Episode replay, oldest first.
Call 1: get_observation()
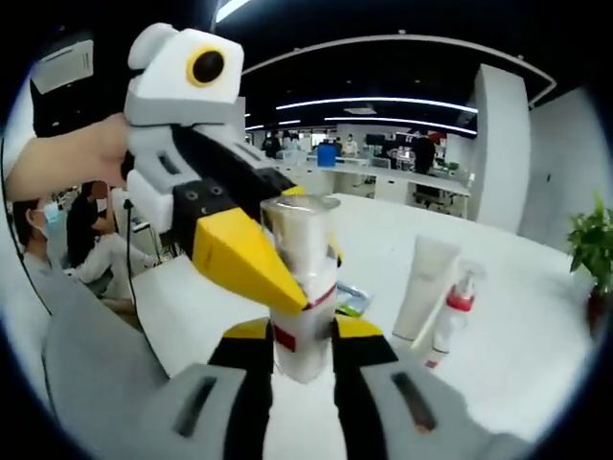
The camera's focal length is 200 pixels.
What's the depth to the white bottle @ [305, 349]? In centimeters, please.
Close to 9.2 cm.

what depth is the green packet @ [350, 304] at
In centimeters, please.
Roughly 35.3 cm.

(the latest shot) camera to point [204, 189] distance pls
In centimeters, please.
Close to 7.5 cm.

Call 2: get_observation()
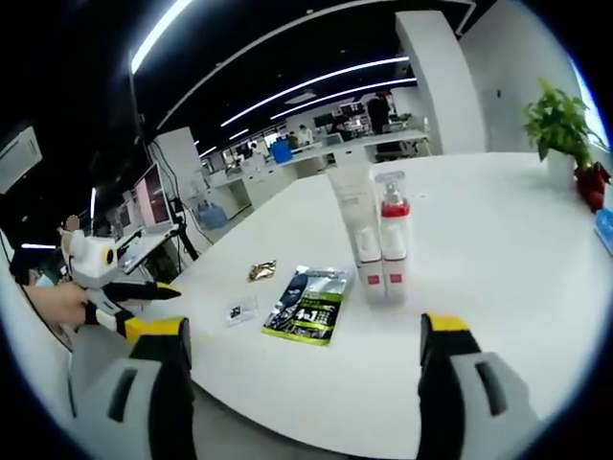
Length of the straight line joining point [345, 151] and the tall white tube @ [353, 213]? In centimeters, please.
~223.3 cm

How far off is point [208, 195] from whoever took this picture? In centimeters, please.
About 359.0 cm from the camera.

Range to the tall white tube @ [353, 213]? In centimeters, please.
I'd say 26.0 cm.

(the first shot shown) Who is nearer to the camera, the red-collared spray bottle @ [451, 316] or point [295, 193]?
point [295, 193]

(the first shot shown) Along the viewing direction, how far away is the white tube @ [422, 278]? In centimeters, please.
Around 20.2 cm.

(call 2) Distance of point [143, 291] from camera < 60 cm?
yep

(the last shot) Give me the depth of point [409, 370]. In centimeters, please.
Estimated at 15.5 cm.

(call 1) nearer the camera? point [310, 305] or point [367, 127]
Going with point [310, 305].

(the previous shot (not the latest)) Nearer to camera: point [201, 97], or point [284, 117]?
Pretty sure it's point [201, 97].

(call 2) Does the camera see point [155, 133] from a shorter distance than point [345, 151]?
nope

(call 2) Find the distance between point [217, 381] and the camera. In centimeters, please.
Roughly 20.4 cm from the viewpoint.

